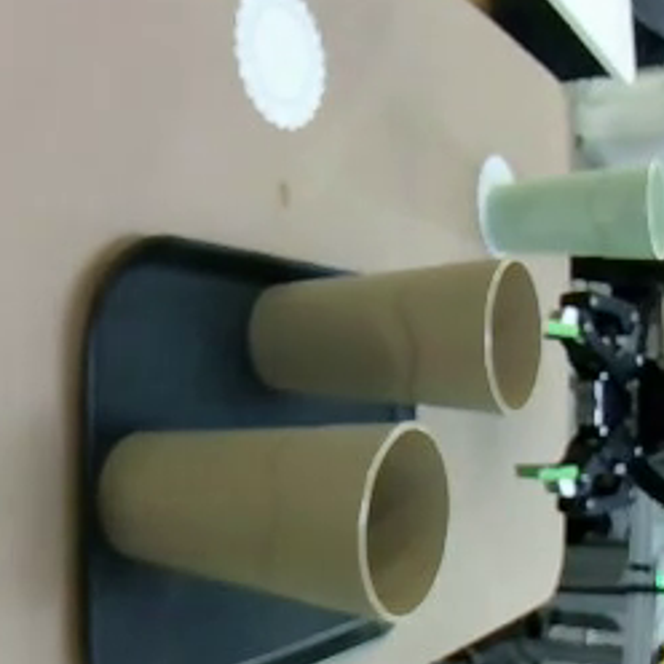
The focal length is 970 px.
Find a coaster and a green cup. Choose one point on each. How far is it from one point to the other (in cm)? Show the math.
Coaster: at (496, 194), depth ≈ 86.7 cm
Green cup: at (576, 210), depth ≈ 81.4 cm
Offset across the image ≈ 6.6 cm
Depth offset = 86.7 - 81.4 = 5.3 cm
Distance = sqrt(offset across the image^2 + depth offset^2) = sqrt(6.6^2 + 5.3^2) = 8.5 cm
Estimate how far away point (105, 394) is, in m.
0.478
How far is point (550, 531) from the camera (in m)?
1.041
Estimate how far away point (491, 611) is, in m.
0.910
